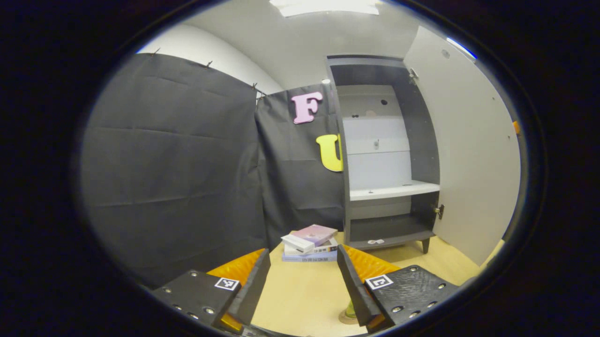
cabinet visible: yep
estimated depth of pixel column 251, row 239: 100.7 centimeters
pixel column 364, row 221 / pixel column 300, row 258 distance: 37.7 centimeters
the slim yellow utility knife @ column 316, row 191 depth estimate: not found
